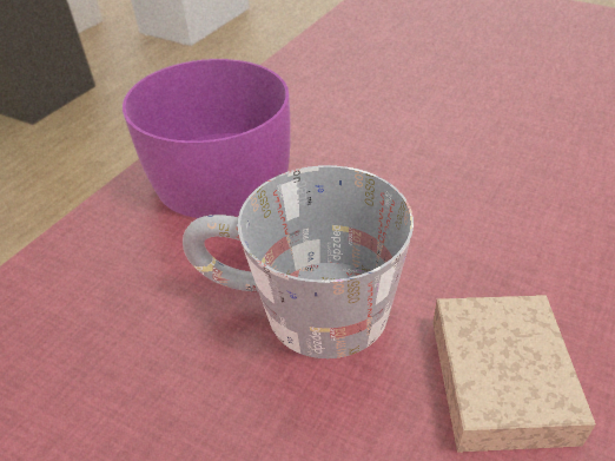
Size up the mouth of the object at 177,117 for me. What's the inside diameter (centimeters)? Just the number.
8.9
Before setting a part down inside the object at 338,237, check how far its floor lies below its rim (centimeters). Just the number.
5.8
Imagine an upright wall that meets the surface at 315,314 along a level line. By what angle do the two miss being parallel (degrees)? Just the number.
7
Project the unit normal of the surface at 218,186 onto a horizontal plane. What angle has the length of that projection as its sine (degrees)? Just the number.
85
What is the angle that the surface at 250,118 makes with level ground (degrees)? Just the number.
83
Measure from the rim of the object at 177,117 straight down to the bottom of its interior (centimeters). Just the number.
5.1
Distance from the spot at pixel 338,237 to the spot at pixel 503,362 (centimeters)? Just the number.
10.5
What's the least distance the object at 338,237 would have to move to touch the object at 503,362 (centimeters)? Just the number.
2.0
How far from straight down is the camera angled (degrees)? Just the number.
48
